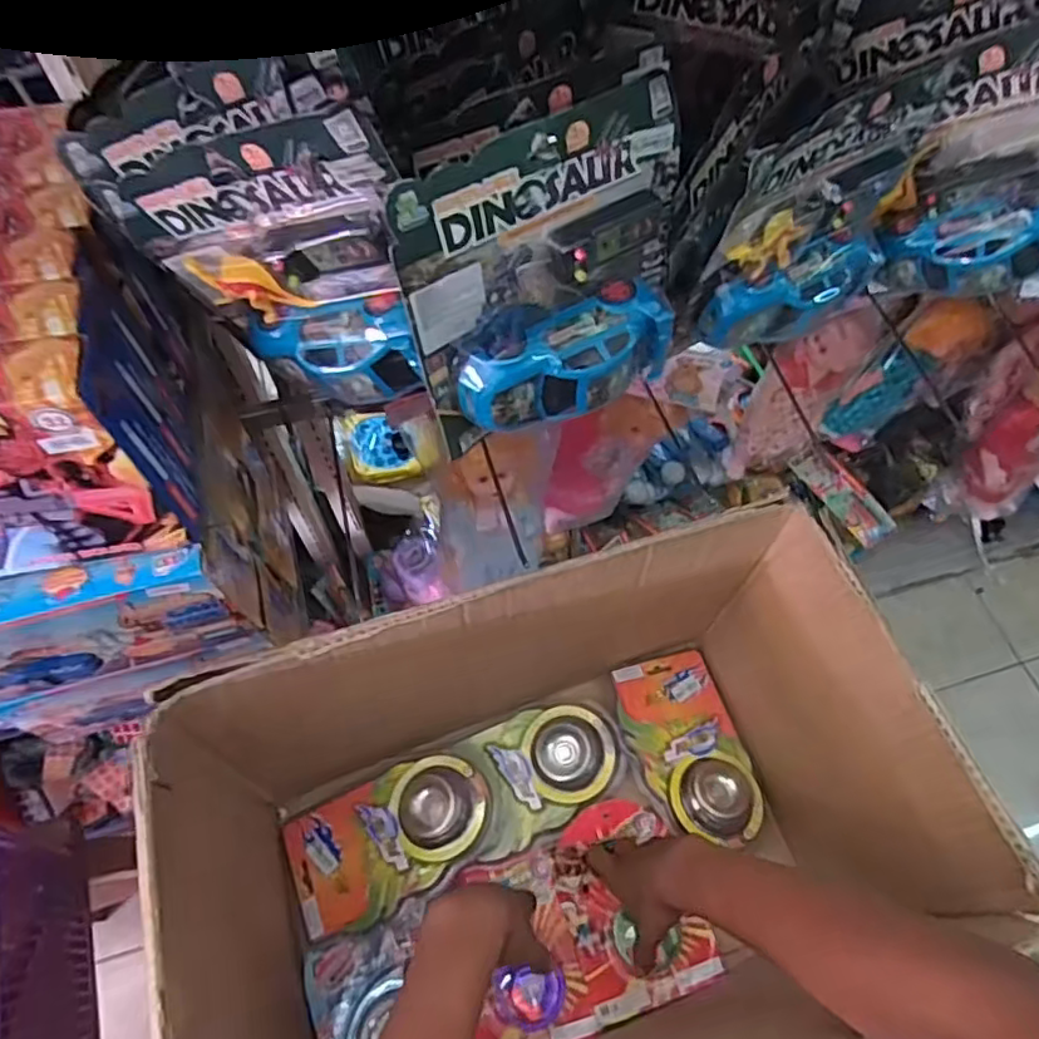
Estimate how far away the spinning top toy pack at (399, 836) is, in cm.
63.9
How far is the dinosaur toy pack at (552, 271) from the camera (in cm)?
46.3
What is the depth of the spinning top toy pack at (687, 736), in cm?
68.4
